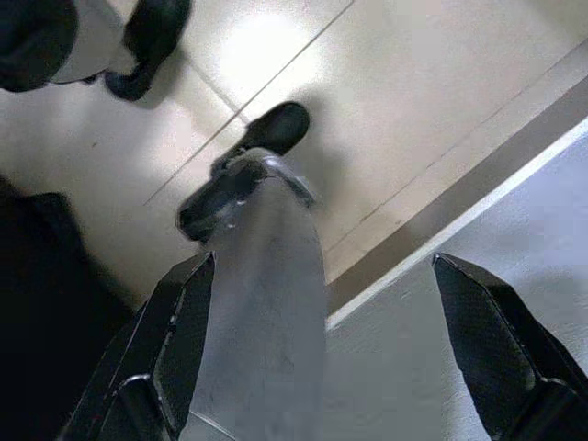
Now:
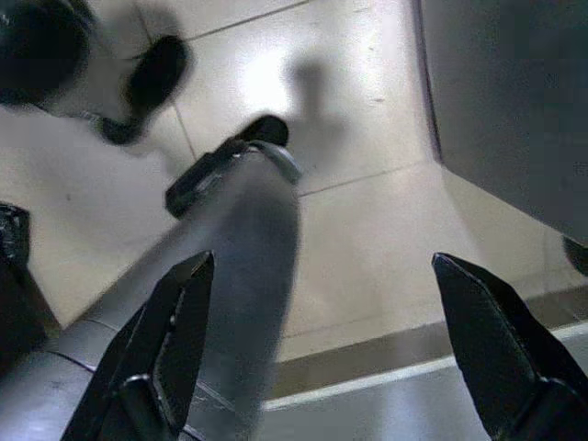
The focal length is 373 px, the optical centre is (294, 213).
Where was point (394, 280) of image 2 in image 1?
[448, 104]
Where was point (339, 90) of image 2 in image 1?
out of view
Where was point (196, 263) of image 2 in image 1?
on the gripper
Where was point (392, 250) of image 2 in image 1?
[433, 70]
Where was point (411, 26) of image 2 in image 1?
out of view
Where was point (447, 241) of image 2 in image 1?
[489, 30]
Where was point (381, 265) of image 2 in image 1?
[428, 93]
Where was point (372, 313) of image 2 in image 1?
[440, 152]
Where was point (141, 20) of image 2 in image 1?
out of view
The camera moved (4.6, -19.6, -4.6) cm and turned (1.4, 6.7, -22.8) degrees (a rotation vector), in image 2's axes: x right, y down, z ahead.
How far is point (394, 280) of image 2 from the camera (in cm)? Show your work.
Same point in image 1: (448, 104)
Lens distortion: small
Corrected for the turn = (448, 104) rotated by (-1.4, -6.7, 22.8) degrees = (426, 175)
Shift in y = 175 - 280 = -105 px
Pixels from centre = 175 - 213 = -38 px
Depth = (focal length × move down - pixels from centre × move ahead) / shift = (373 × (-19.6) - (-38) × (-4.6)) / (-105) = (-7310.8 - 174.8) / (-105) = -7485.6 / (-105) = 71.3 cm
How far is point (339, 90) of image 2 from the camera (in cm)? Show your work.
Same point in image 1: out of view, so can't triangulate
Estimated depth ≈ 59.6 cm
